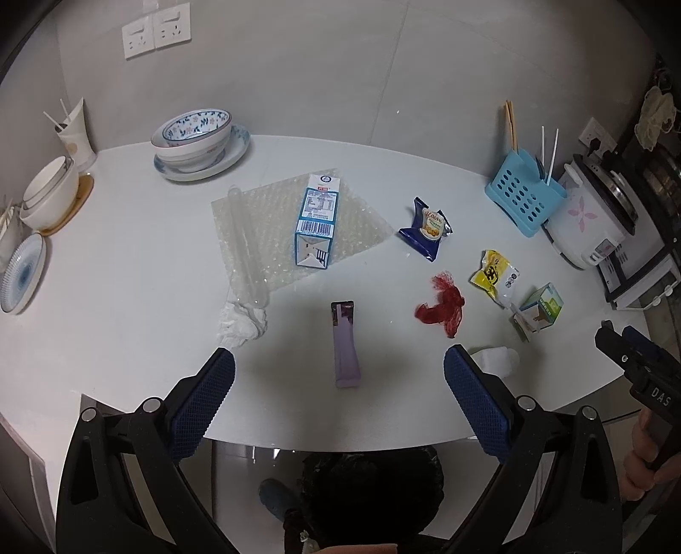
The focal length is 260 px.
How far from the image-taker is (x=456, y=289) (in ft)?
1.10

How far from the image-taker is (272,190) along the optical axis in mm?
394

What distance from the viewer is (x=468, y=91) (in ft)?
1.22

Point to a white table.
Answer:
(127, 272)

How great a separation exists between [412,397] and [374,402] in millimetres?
47

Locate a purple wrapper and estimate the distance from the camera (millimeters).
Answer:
(345, 345), 292 millimeters

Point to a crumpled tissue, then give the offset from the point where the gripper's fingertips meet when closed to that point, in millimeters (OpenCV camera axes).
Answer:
(240,321), offset (-113, 14, 157)

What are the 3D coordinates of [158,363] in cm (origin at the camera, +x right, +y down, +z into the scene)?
(-21.1, 9.7, 24.4)

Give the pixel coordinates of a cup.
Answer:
(76,136)

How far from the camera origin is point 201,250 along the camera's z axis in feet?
1.07

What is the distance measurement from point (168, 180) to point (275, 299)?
1.075 ft

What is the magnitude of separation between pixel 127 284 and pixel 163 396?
0.17 metres

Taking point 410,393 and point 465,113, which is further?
point 465,113

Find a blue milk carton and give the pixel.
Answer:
[319, 221]

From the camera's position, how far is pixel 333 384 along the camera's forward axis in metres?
0.27

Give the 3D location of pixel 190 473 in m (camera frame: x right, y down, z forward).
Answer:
(-0.458, 0.597, 0.548)

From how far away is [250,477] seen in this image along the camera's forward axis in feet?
2.55

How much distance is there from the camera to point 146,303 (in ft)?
0.90

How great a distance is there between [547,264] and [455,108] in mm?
384

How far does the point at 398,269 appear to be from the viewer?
360 millimetres

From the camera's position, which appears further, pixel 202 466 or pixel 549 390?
pixel 202 466

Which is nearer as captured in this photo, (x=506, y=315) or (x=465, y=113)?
(x=506, y=315)
